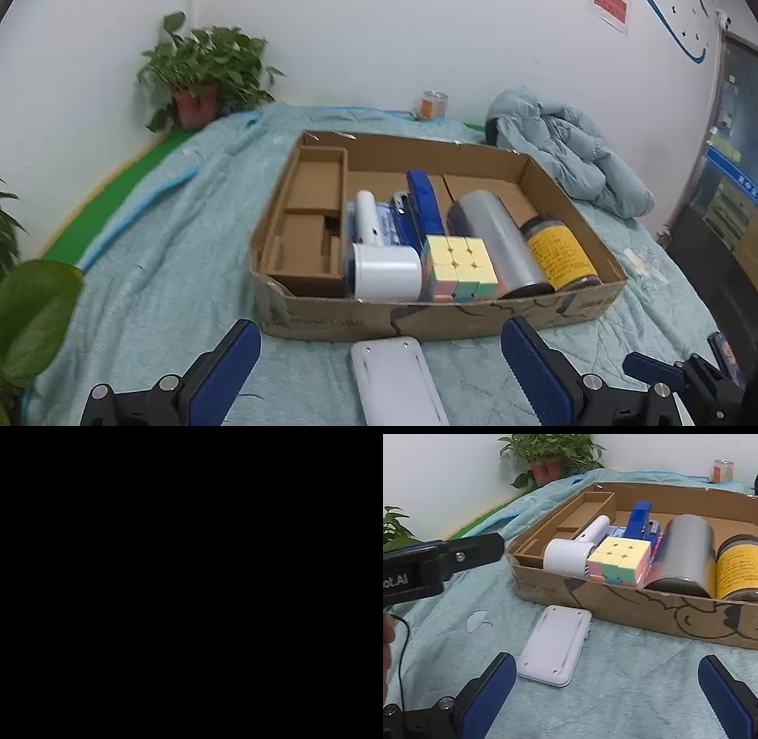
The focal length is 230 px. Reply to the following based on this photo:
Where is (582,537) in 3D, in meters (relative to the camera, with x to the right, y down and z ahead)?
(0.016, -0.070, 0.323)

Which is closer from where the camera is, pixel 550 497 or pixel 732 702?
pixel 732 702

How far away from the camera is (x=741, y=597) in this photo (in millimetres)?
177

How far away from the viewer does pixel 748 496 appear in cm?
36.0

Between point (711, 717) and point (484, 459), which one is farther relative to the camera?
point (484, 459)

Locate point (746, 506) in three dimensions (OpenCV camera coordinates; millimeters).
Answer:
(383, -182, 375)

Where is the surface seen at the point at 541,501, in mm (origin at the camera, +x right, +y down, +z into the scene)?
(-94, -258, 665)

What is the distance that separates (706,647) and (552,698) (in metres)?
0.185

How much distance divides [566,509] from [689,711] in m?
0.430

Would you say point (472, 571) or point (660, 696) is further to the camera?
point (472, 571)

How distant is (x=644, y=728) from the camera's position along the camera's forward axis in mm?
178

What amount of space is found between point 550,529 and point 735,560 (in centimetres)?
32.8

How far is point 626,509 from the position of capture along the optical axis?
553mm

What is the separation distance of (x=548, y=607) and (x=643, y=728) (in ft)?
0.641

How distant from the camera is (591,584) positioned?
0.262m

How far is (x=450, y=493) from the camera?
30.24 inches

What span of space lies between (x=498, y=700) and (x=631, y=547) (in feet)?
0.712

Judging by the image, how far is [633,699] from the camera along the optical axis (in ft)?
0.676

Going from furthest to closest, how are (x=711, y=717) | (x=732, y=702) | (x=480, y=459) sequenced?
(x=480, y=459), (x=711, y=717), (x=732, y=702)

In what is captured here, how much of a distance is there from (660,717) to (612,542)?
202 millimetres

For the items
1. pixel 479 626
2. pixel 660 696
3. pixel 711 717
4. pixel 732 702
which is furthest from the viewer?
pixel 479 626

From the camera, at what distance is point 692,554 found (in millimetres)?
229

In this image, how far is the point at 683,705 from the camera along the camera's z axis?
0.602 ft
